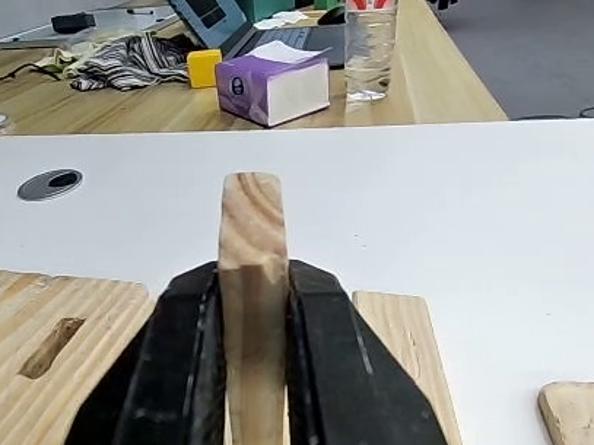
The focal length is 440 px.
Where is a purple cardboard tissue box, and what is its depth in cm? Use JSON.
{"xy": [264, 91], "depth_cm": 48.9}
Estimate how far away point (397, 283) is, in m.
0.240
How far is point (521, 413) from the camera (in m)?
0.174
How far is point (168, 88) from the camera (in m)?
0.671
